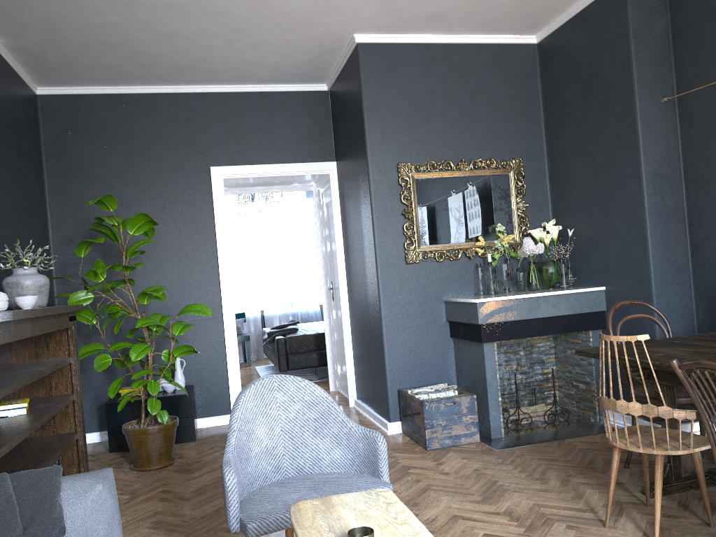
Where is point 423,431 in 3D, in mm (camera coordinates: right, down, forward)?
(438, 1027, 4153)

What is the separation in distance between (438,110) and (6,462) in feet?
12.1

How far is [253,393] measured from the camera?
97.0 inches

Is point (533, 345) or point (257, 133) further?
point (257, 133)

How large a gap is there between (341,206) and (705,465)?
11.5 ft

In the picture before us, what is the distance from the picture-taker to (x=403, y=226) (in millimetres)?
4698

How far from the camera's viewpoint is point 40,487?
1882 millimetres

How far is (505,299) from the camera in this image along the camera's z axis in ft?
13.9

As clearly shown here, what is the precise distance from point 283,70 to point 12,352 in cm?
305

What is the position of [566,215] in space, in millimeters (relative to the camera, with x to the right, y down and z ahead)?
(1616, -493, 4817)

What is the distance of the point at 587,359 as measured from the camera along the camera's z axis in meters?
4.51

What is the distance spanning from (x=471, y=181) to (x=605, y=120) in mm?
1053

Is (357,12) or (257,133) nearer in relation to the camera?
(357,12)

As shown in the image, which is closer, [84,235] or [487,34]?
[487,34]

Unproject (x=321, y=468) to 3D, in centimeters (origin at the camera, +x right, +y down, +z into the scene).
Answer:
(-15, 78, 253)

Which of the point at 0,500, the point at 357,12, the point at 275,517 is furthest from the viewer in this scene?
the point at 357,12

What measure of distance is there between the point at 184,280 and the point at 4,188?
1.67 metres

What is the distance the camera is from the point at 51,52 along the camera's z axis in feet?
14.7

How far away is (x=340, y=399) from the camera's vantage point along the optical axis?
20.2ft

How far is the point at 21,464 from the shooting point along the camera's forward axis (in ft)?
10.5

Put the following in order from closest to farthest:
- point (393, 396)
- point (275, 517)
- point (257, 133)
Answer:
point (275, 517) → point (393, 396) → point (257, 133)

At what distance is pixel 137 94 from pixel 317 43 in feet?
5.72

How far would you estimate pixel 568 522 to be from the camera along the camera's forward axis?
9.18 ft
